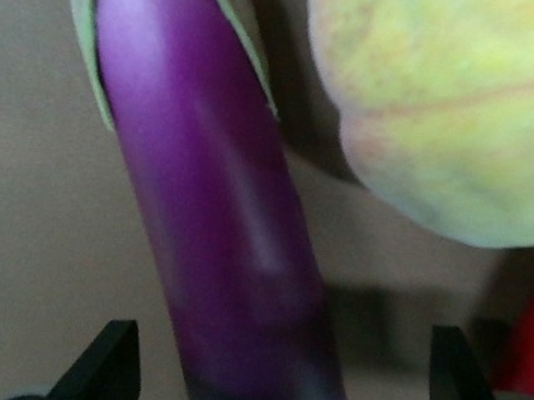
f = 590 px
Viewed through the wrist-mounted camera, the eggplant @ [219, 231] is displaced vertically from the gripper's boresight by 5.0 cm up.
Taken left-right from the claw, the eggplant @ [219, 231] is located 1.0 cm left.
